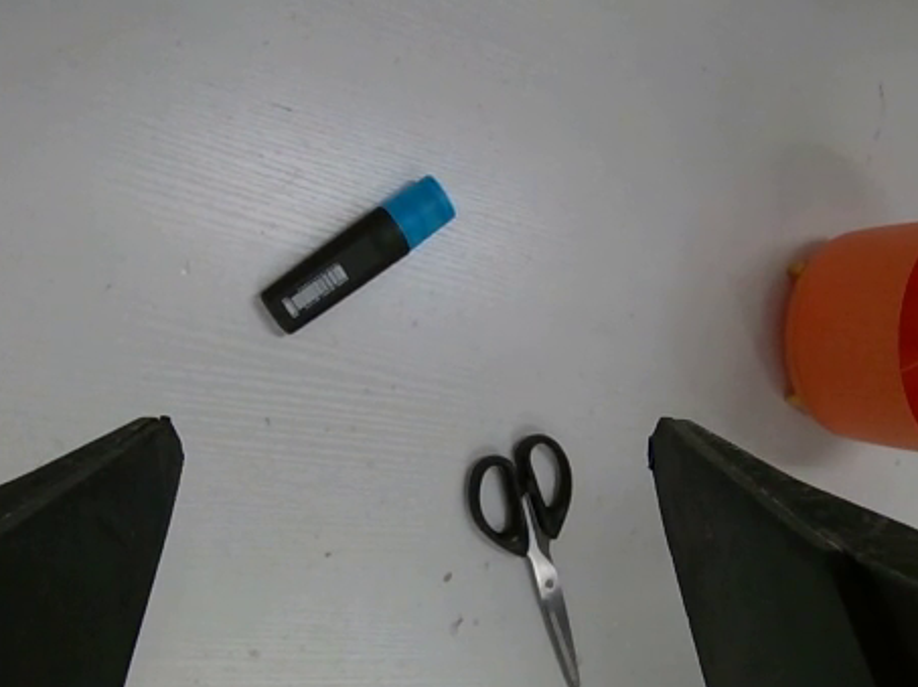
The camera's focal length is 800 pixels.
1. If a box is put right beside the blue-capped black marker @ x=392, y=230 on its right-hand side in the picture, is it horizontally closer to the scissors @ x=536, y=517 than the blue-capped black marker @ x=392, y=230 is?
yes
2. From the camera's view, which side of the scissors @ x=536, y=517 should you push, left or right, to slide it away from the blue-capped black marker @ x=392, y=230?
left
